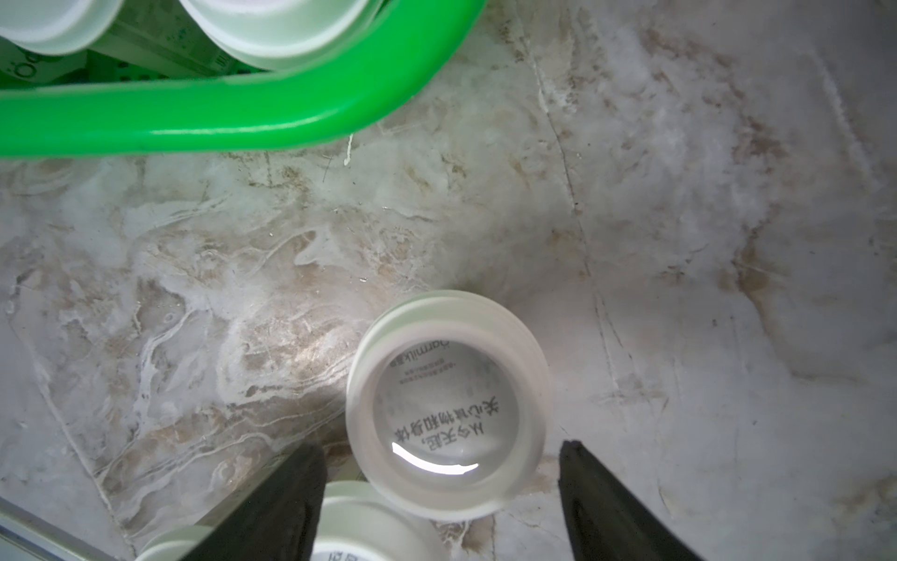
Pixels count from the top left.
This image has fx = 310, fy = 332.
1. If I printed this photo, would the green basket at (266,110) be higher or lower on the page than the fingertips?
Higher
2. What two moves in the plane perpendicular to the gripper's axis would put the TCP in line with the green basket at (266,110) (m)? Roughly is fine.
Left 0.04 metres, then up 0.09 metres
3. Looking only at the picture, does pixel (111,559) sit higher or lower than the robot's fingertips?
Lower
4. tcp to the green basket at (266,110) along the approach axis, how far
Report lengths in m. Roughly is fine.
0.02 metres
